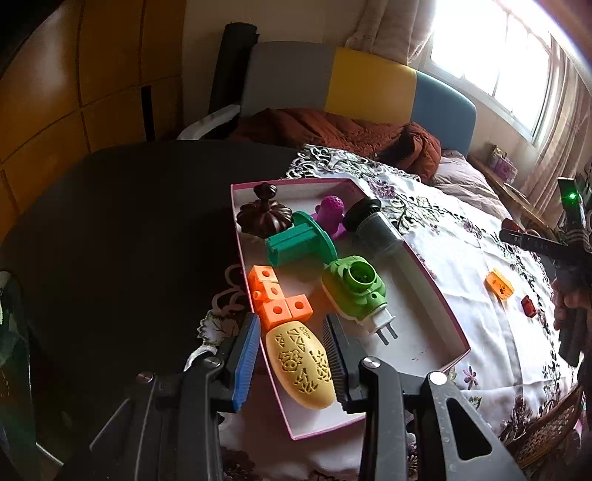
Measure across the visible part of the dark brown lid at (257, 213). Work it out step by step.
Actual span ≈ 5.4 cm
Endpoints: (237, 223), (280, 203)
Span in pixels = √((280 - 237)² + (223 - 203)²) = 47 px
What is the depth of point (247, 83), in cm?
77.5
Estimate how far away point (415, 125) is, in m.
0.672
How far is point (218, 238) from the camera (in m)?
0.263
